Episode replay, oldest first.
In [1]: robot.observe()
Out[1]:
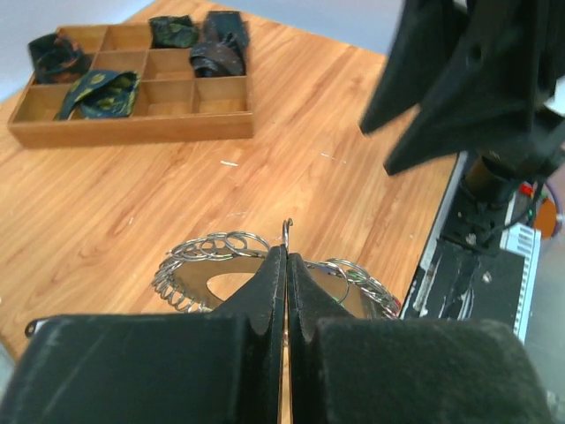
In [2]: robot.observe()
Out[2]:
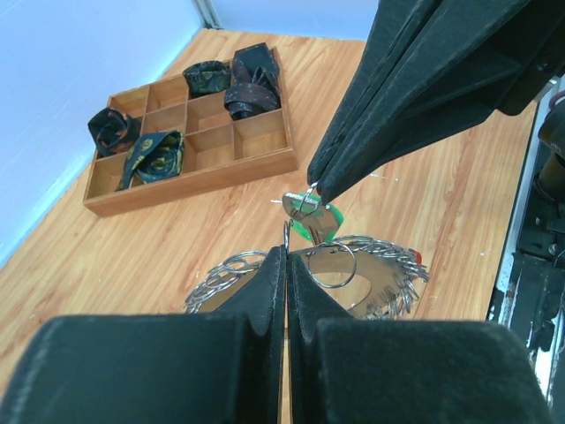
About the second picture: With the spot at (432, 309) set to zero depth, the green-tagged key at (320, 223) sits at -24.1 cm.
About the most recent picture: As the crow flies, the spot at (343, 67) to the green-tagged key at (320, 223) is 56.2 cm.
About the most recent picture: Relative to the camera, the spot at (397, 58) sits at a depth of 10.0 cm.
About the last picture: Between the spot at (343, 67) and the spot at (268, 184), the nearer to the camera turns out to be the spot at (268, 184).
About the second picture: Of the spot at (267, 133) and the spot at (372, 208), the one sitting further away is the spot at (267, 133).
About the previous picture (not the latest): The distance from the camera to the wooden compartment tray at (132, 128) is 49.9 cm.
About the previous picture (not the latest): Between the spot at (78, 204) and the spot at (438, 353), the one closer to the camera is the spot at (438, 353).
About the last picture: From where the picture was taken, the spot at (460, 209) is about 44.0 cm away.
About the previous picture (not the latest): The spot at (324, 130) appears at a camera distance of 55.0 cm.
